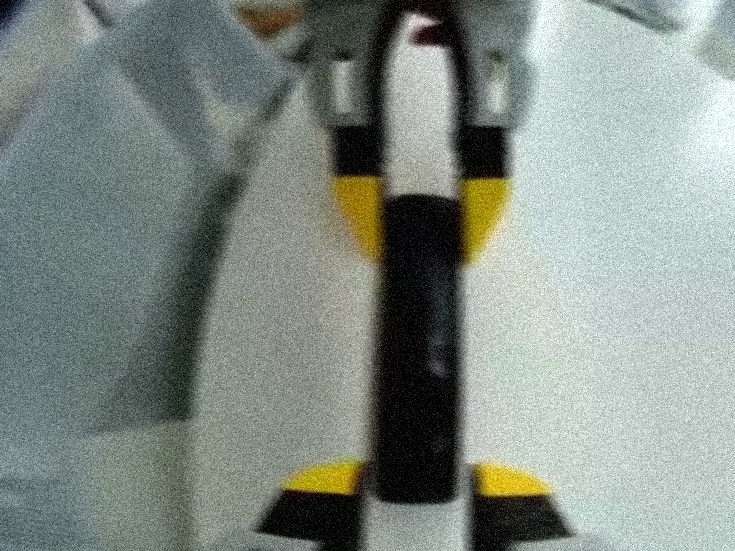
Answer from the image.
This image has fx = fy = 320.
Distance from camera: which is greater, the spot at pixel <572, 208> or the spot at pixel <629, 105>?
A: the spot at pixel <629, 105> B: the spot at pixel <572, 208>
A
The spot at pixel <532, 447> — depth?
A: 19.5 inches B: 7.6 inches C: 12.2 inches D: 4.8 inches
D
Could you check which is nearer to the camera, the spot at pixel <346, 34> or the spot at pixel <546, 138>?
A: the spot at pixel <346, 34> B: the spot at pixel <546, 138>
A
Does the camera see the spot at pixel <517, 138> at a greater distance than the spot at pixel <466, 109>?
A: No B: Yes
B
